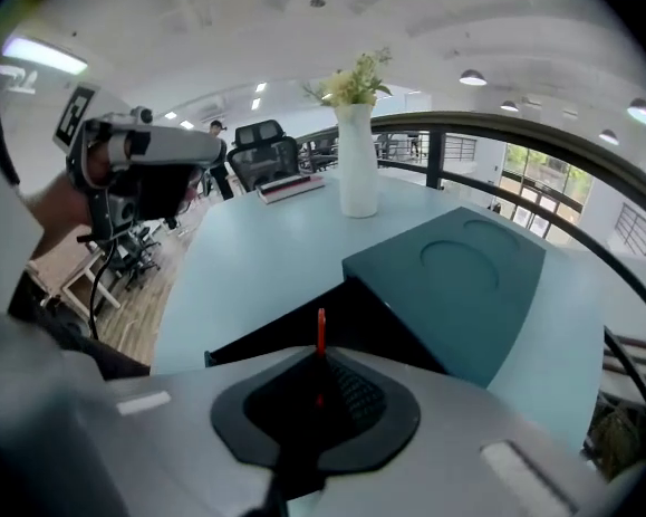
closer: the point at (208, 266) or the point at (392, 266):
The point at (392, 266).
the tray located at (287, 319)–the point at (248, 276) distance:
15.6 cm.
the tray located at (287, 319) range from camera:
15.3 cm.
